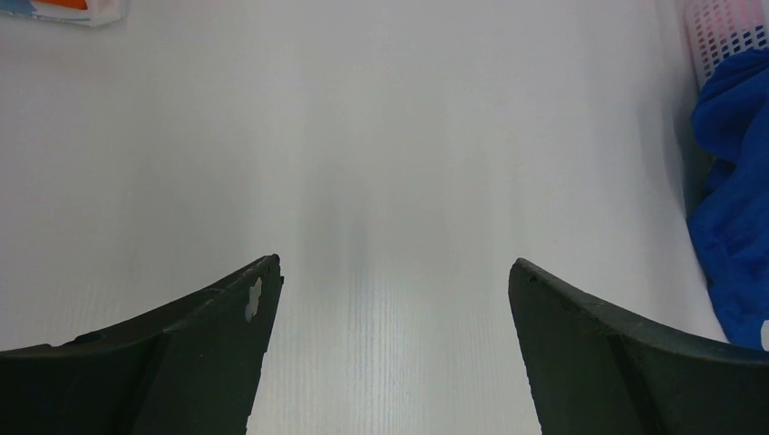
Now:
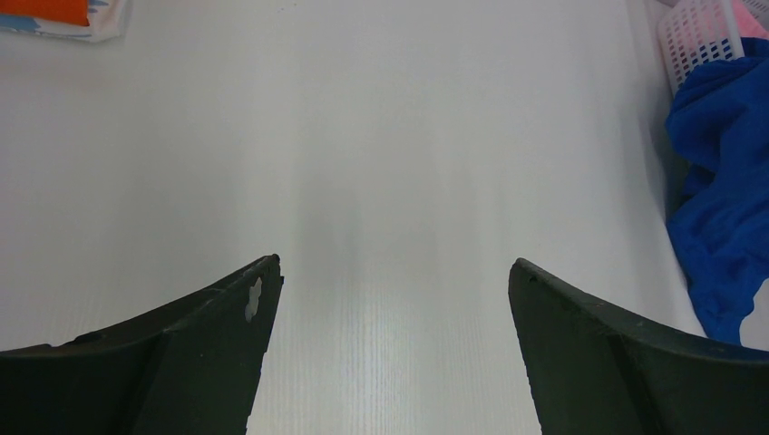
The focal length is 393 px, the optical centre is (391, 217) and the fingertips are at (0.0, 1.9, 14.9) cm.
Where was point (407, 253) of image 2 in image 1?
[417, 250]
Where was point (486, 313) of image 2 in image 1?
[496, 312]
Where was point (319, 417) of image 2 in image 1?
[325, 417]
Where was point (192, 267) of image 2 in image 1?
[199, 264]
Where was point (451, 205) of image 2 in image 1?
[462, 202]
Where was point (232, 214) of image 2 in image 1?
[240, 210]
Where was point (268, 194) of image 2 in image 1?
[277, 190]
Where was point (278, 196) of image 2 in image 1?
[286, 192]
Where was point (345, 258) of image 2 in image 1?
[352, 256]
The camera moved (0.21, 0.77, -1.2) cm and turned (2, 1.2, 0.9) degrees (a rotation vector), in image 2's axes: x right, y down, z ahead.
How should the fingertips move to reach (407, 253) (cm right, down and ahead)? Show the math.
Match in image 1: (417, 250)
Lens distortion: small
Corrected for the turn = (417, 250) rotated by (-2, -1.2, -0.9) degrees = (409, 263)
Shift in y = 263 - 253 = 10 px
Pixels from centre = 263 - 217 = 46 px
Depth = (focal length * move down - pixels from centre * move ahead) / shift = (393 * 0.77 - 46 * (-1.2)) / 10 = (302.61 - (-55.2)) / 10 = 357.81 / 10 = 35.8 cm
Right of the camera = (x - centre x) * depth / focal length = (407 - 391) * 35.8 / 393 = 1.5 cm
Down from the camera = (y - centre y) * depth / focal length = (253 - 217) * 35.8 / 393 = 3.3 cm
From the fingertips = (right, down, depth) - fingertips = (1.5, 3.3, 35.8) - (0.0, 1.9, 14.9) = (1.5, 1.4, 20.9) cm
Between the fingers? no
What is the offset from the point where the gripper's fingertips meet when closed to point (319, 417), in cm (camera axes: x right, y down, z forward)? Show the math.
Match in image 1: (325, 417)
Lens distortion: small
Corrected for the turn = (325, 417) rotated by (-2, -1.2, -0.9) degrees = (319, 436)
Shift in y = 436 - 417 = 19 px
Pixels from centre = 436 - 217 = 219 px
Depth = (focal length * move down - pixels from centre * move ahead) / shift = (393 * 0.77 - 219 * (-1.2)) / 19 = (302.61 - (-262.8)) / 19 = 565.41 / 19 = 29.8 cm
Right of the camera = (x - centre x) * depth / focal length = (319 - 391) * 29.8 / 393 = -5.5 cm
Down from the camera = (y - centre y) * depth / focal length = (417 - 217) * 29.8 / 393 = 15.2 cm
From the fingertips = (right, down, depth) - fingertips = (-5.5, 15.2, 29.8) - (0.0, 1.9, 14.9) = (-5.5, 13.3, 14.9) cm
Between the fingers? no
